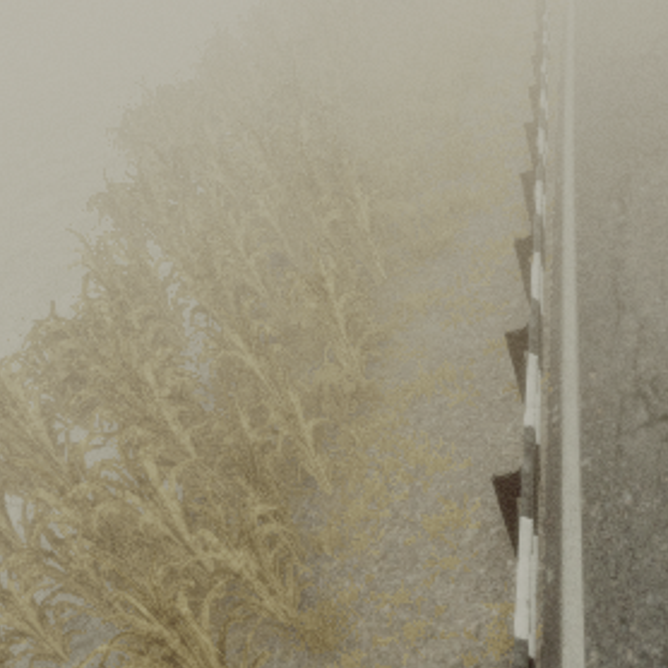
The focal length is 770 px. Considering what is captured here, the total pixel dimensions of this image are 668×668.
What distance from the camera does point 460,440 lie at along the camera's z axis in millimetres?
7914

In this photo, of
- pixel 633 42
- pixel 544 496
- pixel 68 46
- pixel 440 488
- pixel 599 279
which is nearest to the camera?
pixel 544 496

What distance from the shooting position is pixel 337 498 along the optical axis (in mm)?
7877

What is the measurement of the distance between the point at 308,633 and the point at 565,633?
2.09 meters

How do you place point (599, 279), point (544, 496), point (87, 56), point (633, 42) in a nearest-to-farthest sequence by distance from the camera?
point (544, 496), point (599, 279), point (633, 42), point (87, 56)

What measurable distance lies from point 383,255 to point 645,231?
3763 mm

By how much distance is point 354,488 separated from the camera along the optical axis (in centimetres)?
788

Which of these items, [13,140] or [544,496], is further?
[13,140]

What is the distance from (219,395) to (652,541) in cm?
592

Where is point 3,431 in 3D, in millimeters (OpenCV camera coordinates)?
(-3404, 1072, 9194)

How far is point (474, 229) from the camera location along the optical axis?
39.2ft

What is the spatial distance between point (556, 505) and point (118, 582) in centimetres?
420

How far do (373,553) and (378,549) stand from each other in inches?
3.1

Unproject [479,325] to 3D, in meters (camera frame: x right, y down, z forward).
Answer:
(1.89, -0.10, 9.62)

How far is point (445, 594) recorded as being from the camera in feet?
20.9

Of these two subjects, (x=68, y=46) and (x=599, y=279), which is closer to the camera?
(x=599, y=279)

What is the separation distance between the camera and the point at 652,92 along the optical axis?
13.8 m

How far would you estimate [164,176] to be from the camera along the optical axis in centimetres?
1471

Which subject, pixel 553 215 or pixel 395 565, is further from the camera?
pixel 553 215
